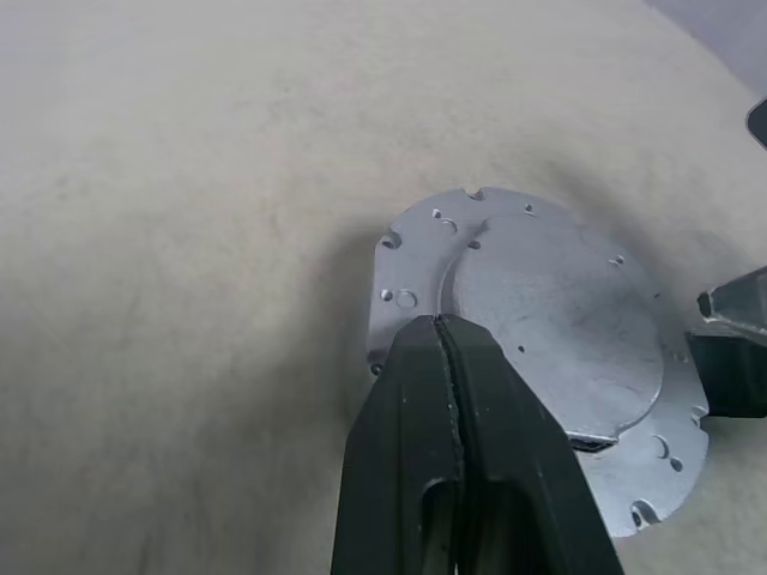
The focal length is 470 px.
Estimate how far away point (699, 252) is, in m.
0.23
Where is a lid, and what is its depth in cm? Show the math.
Pixel: (539, 324)
Edge pixels: (387, 232), (706, 452)
Apparent size = √((706 - 387)² + (452 - 232)²) = 388 px
Real size ≈ 9.6 cm
Distance = focal length × real size / apparent size = 470 × 9.6 / 388 = 11.6 cm
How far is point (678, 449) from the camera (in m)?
0.11
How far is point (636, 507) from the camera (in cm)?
10.3
